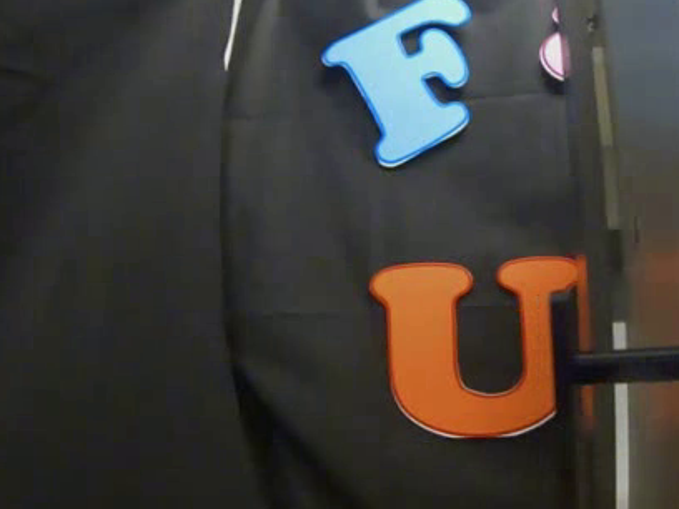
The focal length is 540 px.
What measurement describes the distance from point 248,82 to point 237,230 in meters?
0.300

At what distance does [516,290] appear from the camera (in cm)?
74.3

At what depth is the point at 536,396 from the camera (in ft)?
2.361

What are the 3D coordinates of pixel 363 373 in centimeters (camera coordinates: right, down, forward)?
(3.2, 20.6, 80.7)

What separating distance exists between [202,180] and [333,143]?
0.730 ft

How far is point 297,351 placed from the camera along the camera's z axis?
2.754ft

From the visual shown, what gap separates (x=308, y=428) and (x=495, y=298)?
0.383 m

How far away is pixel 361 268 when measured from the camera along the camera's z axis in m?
0.823

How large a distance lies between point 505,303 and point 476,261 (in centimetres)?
8.2

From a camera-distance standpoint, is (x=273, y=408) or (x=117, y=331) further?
(x=273, y=408)

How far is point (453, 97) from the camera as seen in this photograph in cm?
80.1

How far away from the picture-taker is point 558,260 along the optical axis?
72.8 centimetres

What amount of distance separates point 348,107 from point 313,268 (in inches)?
11.89

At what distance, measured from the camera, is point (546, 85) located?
75.2 centimetres

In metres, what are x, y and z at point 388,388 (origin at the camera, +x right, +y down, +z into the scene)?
(0.069, 0.232, 0.794)

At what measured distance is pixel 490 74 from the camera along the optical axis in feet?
2.582

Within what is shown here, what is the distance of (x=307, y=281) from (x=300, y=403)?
0.219m

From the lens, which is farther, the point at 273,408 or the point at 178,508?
the point at 273,408

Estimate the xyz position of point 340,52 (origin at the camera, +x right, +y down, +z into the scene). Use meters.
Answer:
(-0.023, -0.393, 0.874)

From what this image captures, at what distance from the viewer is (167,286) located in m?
0.765
